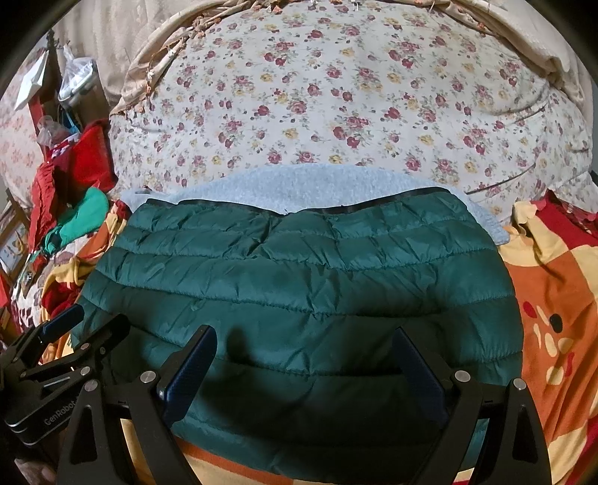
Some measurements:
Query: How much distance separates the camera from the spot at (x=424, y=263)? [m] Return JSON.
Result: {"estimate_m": 0.166}
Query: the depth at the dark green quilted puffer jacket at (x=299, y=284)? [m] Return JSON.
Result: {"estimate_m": 0.157}
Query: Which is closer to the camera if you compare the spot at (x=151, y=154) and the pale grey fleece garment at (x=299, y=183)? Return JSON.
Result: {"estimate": "pale grey fleece garment at (x=299, y=183)"}
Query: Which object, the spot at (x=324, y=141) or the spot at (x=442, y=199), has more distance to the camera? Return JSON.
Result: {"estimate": "spot at (x=324, y=141)"}
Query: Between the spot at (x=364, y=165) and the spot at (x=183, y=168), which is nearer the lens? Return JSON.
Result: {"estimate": "spot at (x=364, y=165)"}
